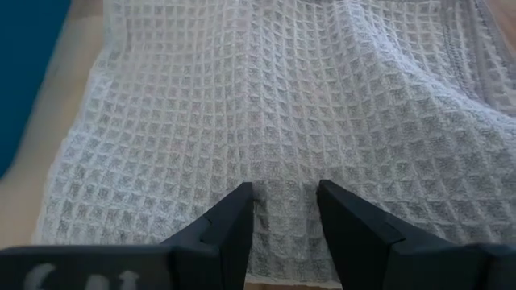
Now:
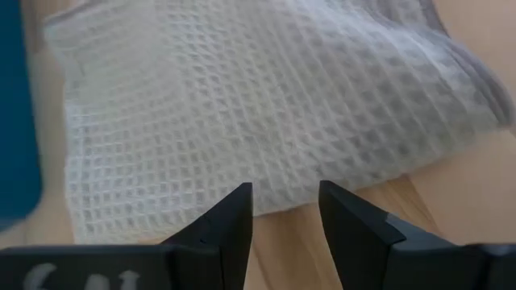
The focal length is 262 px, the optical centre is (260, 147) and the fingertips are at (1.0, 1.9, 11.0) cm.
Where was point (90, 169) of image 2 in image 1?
[94, 153]
